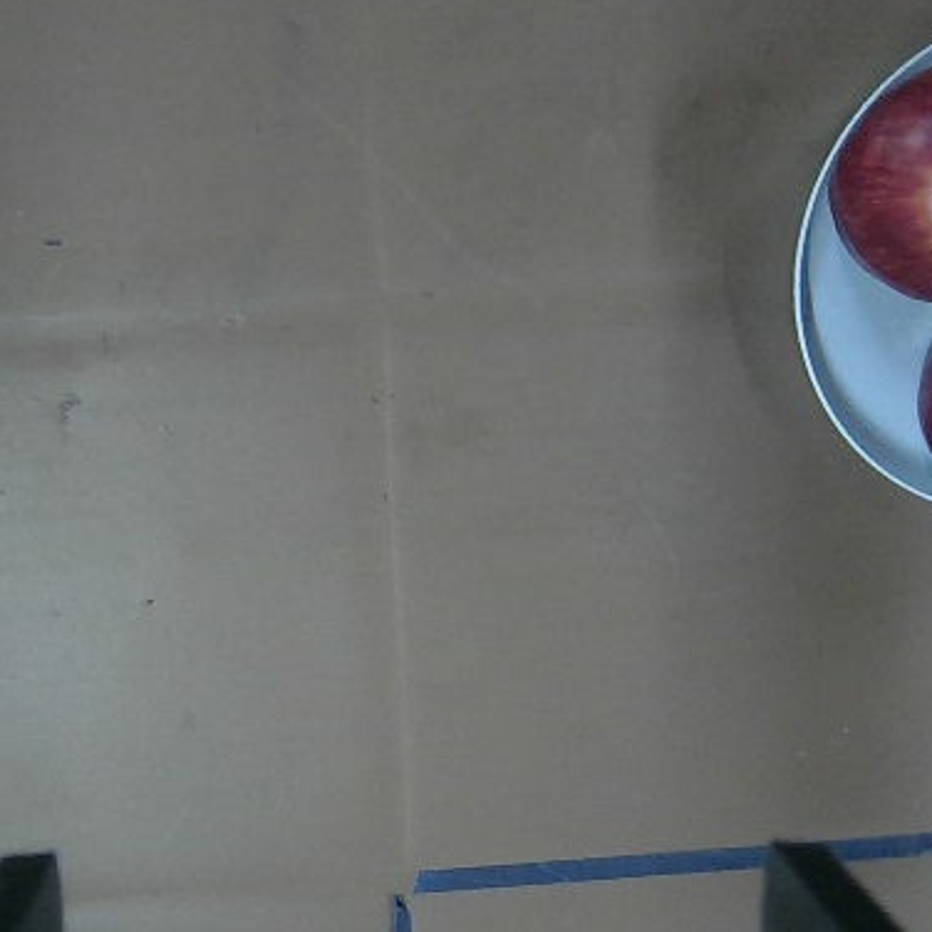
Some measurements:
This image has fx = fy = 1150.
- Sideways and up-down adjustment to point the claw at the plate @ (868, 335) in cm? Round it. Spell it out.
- Nineteen centimetres to the right; eight centimetres up
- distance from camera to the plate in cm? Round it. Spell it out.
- Forty-two centimetres
